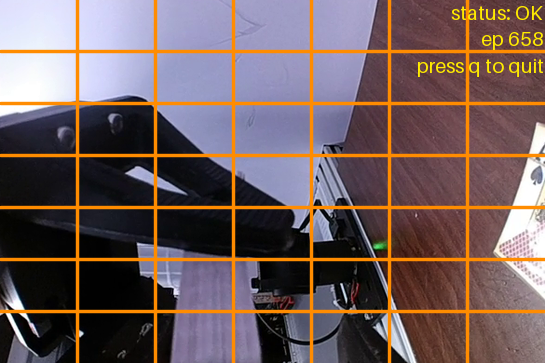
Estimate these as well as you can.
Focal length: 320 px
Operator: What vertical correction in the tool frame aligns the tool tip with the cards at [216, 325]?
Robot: up by 4.1 cm
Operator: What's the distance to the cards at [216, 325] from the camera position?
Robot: 5.0 cm
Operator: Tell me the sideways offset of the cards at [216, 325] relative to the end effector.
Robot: left by 0.9 cm
